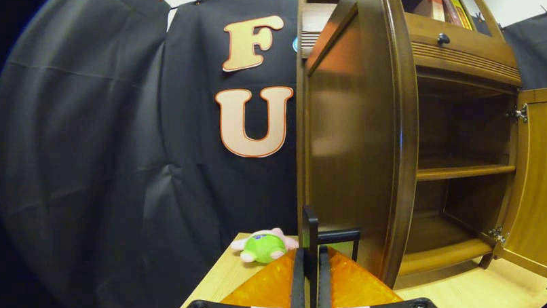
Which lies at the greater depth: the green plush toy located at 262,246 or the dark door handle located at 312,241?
green plush toy
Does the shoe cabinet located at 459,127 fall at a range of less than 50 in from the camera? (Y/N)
Y.
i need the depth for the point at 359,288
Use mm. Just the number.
78
